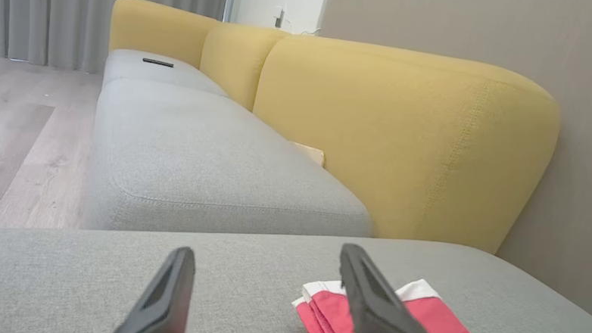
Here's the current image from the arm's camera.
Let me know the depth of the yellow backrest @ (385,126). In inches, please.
35.7 inches from the camera.
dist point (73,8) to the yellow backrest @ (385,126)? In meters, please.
Roughly 3.178 meters.
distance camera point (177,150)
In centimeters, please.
73.6 centimeters or so.
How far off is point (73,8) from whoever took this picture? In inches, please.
The depth is 120.2 inches.
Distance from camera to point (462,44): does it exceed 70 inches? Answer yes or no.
no
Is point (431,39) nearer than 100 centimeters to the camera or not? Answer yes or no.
no
